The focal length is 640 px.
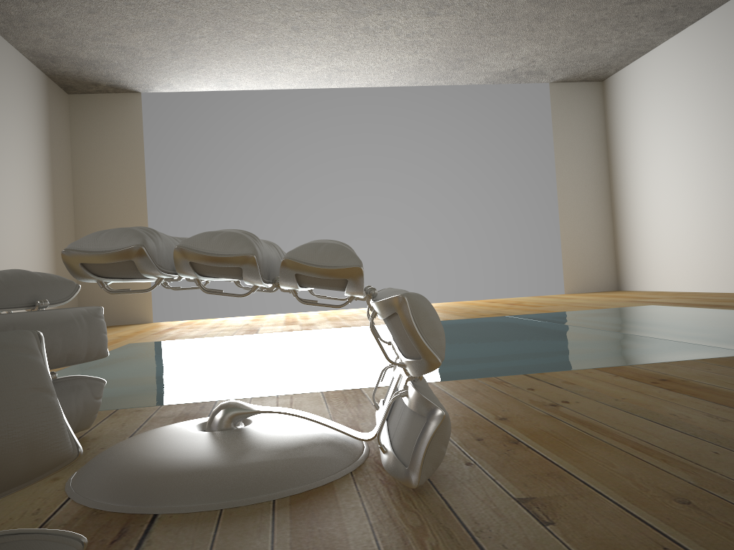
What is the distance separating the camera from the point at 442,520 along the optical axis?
2.75 feet

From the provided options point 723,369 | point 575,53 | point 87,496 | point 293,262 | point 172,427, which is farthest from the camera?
point 575,53

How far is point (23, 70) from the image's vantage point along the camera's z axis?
5504mm

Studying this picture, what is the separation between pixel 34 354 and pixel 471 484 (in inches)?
26.8

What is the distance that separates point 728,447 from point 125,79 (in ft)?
20.9

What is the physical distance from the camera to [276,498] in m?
0.97

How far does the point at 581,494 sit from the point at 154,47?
555cm

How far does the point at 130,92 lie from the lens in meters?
6.72

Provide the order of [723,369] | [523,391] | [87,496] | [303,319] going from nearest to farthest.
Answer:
[87,496]
[523,391]
[723,369]
[303,319]

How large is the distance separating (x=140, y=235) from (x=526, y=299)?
19.6 ft

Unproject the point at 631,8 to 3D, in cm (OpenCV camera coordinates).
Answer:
(223, -208, 535)

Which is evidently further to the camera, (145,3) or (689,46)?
(689,46)

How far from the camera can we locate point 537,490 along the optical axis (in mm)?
930

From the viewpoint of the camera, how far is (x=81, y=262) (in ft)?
3.10

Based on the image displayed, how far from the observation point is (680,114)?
19.8 feet

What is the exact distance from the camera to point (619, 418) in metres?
1.33

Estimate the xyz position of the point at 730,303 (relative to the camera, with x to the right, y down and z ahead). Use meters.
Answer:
(2.47, 0.32, 4.32)

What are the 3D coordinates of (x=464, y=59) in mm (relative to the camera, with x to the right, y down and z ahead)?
(977, -1968, 6345)

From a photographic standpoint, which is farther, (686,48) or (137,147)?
(137,147)

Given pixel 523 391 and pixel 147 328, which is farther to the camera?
pixel 147 328

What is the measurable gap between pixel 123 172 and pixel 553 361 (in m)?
5.68

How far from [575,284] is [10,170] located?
579 centimetres

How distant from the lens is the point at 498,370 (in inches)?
81.1
